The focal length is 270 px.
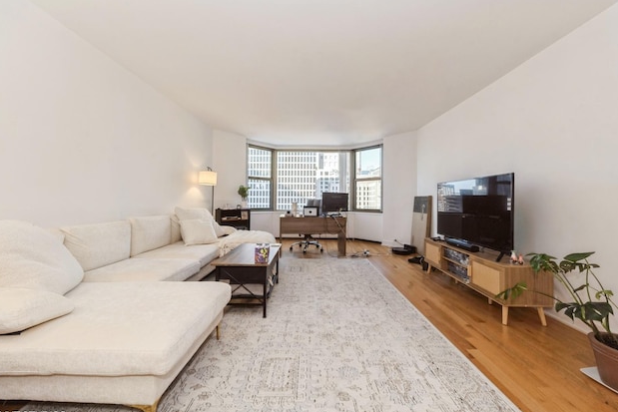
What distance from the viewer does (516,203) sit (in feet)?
9.54

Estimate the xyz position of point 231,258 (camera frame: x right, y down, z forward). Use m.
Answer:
(-0.78, 0.53, 2.66)

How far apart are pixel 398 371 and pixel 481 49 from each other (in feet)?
9.47

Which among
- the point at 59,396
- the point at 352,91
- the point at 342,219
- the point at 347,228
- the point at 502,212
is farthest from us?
the point at 347,228

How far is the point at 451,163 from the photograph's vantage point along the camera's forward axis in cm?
427

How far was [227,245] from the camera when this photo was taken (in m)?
3.61

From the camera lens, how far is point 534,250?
8.90 feet

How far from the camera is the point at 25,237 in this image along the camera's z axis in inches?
64.2

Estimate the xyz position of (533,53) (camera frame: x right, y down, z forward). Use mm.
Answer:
(2182, -1485, 2658)

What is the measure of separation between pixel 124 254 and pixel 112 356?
1.93 m

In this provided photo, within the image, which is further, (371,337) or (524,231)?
(524,231)

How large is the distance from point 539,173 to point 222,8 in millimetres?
3204

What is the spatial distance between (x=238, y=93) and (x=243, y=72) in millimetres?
663

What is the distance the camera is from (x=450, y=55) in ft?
8.81

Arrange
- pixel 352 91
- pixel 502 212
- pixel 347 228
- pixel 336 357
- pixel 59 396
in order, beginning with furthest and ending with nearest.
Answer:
pixel 347 228 → pixel 352 91 → pixel 502 212 → pixel 336 357 → pixel 59 396

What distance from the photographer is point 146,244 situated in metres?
3.08

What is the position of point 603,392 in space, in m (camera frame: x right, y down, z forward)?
(1.65, 1.04, 1.51)

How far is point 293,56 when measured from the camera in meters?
2.73

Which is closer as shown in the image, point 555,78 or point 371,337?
point 371,337

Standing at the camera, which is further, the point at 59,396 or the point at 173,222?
the point at 173,222

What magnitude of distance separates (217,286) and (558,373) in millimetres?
2282

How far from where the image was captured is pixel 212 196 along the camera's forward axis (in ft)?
19.0

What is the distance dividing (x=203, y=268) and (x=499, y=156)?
3.74 metres
